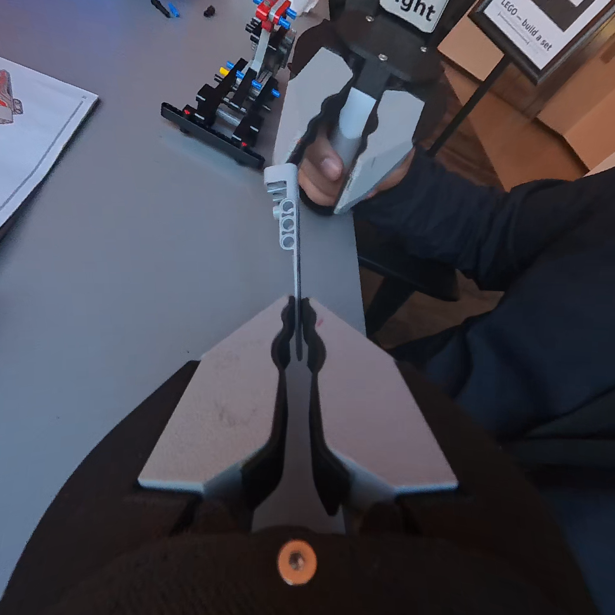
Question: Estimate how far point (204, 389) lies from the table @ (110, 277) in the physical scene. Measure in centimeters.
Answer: 13.5 cm

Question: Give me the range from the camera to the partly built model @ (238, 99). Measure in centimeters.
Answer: 30.6 cm

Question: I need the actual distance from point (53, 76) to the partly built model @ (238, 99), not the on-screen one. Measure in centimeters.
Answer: 13.8 cm

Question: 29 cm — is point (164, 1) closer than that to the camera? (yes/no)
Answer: no

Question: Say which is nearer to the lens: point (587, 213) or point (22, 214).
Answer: point (22, 214)

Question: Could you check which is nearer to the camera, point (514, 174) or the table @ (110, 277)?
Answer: the table @ (110, 277)

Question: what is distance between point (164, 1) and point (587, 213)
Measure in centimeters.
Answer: 50.8 cm

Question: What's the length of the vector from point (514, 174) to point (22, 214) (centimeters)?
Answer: 448.6 cm

